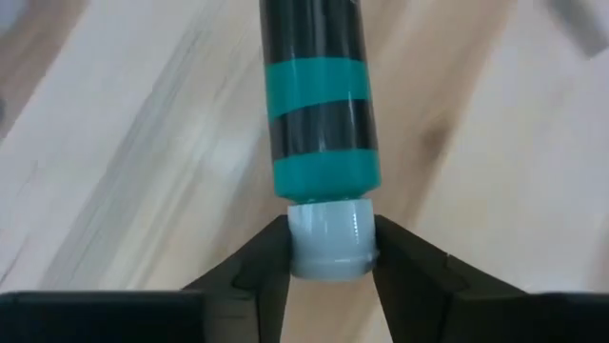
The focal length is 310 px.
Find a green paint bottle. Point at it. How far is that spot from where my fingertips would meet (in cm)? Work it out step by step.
Where the fingertips would meet: pixel (334, 228), depth ≈ 11.0 cm
Green paint bottle: pixel (320, 95), depth ≈ 8.5 cm
Forward = object depth − fingertip depth = 8.5 − 11.0 = -2.5 cm
Right of the fingertips ≈ -0.6 cm
Down from the fingertips ≈ -4.1 cm
Total distance = √(forward² + right² + down²) = √((-2.5)² + (-0.6)² + (-4.1)²) = 4.8 cm
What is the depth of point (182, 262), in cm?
12.9
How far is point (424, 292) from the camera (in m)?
0.066
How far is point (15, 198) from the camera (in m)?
0.127
